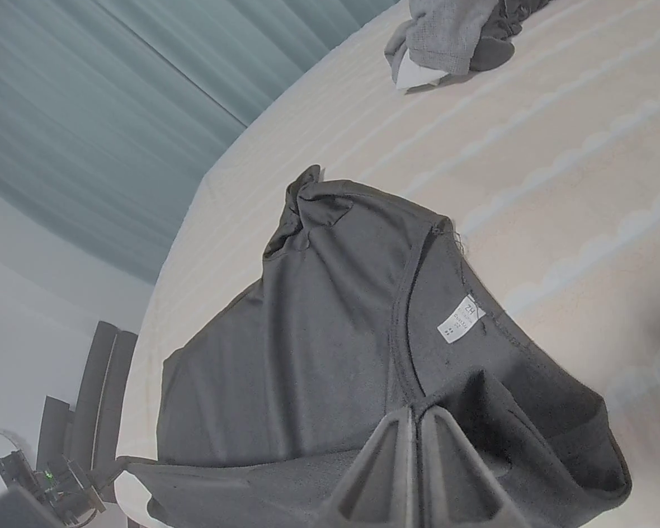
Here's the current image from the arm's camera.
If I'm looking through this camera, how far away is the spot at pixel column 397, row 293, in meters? I'd say 0.22 meters.
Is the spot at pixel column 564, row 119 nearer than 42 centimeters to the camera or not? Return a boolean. True
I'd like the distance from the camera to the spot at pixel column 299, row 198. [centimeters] 39 centimeters.
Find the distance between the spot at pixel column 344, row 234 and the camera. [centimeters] The camera is 31 centimeters from the spot at pixel column 344, row 234.
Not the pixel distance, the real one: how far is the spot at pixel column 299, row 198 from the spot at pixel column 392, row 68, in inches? Just about 11 inches.
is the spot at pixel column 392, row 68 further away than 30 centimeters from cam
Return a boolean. True
